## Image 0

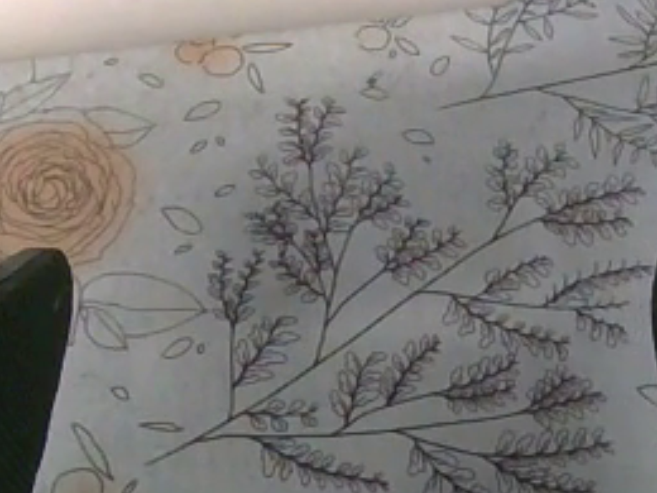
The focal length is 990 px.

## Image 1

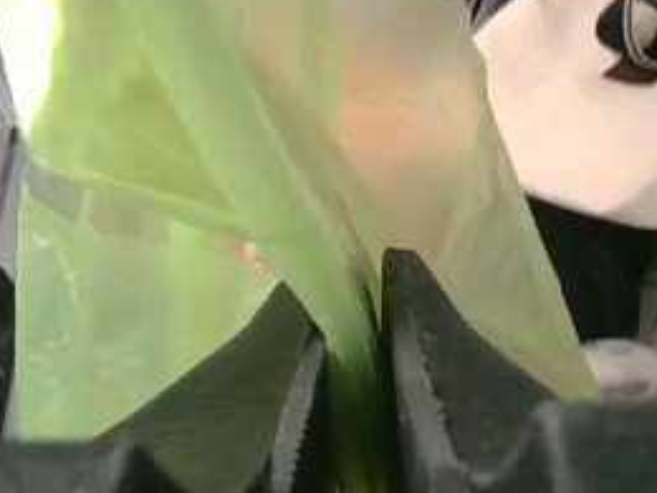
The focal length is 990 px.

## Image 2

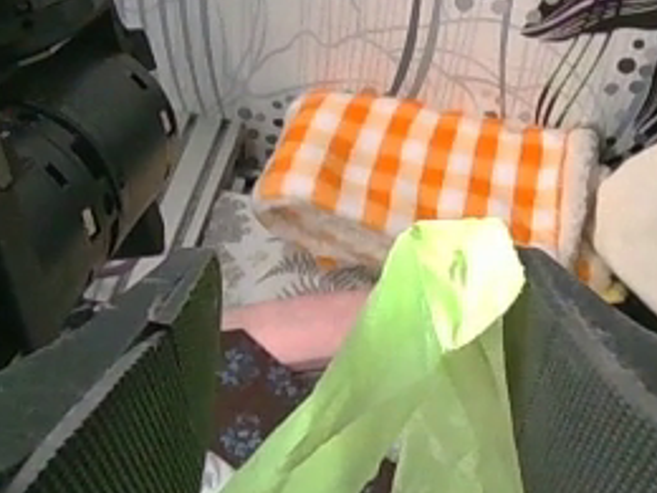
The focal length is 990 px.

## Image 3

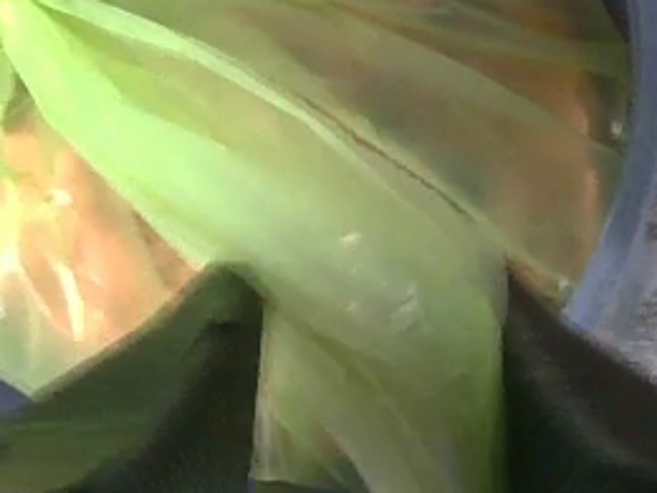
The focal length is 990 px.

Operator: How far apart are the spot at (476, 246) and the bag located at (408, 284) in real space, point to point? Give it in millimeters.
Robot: 13 mm
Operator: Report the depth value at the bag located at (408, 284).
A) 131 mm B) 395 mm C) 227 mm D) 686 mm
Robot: A
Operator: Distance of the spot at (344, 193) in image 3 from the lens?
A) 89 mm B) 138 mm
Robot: B
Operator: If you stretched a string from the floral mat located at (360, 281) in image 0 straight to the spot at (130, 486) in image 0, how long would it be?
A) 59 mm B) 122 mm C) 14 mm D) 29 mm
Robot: A
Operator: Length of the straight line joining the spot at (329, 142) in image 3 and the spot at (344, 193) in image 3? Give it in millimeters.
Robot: 11 mm
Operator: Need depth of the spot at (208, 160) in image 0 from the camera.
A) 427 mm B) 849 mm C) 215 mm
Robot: C
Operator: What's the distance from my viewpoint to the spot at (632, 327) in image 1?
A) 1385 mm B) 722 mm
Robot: B
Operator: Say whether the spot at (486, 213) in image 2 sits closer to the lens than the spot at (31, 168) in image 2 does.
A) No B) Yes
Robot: A
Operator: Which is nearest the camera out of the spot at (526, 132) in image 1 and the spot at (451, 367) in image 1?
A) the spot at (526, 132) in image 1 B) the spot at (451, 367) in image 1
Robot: B
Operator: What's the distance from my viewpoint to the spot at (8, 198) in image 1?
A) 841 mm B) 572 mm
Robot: A
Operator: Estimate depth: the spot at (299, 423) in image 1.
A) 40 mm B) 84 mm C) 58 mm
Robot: B
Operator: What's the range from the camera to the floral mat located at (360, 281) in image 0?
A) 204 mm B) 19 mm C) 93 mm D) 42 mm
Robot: A
